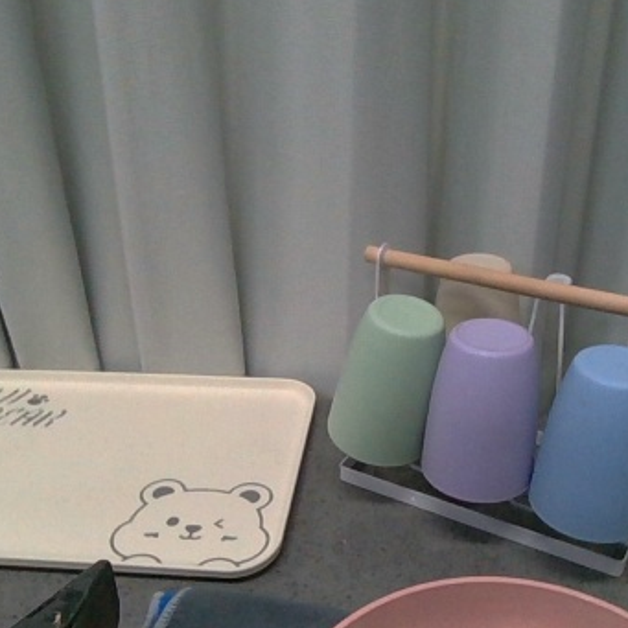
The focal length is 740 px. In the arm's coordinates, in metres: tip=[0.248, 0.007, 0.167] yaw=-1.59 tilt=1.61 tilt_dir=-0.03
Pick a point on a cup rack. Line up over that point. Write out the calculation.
Cup rack: pixel (582, 297)
Going straight down, the gripper lands: below the image
Error right in the image ≈ 0.152 m
Error up in the image ≈ 0.400 m
Image right, in the arm's axes = (cos(yaw), sin(yaw)) = (cos(-1.59), sin(-1.59)) = (-0.019, -1.000)
Image up, in the arm's axes = (-sin(yaw), cos(yaw)) = (1.000, -0.019)
Move = error right · image right + error up · image up = 0.152 · (-0.019, -1.000) + 0.400 · (1.000, -0.019) = (0.397, -0.160) m
Target = tip + move = (0.248, 0.007) + (0.397, -0.160) = (0.645, -0.153) m
Distance to move = √(0.397² + (-0.160)²) = 0.428 m
Already lined up (within 0.02 m)? 0.428 ≥ 0.02, so no
